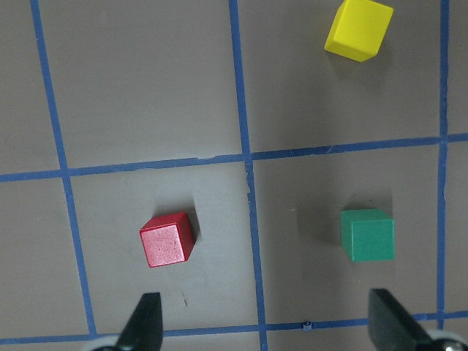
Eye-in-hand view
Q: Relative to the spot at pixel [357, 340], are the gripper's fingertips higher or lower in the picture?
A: higher
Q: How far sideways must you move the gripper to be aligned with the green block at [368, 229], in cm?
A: right: 14
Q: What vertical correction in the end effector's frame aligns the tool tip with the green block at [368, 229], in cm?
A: down: 3
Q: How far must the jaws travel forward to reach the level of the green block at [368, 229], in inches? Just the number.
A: 9
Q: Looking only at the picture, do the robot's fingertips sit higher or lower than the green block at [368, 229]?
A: lower
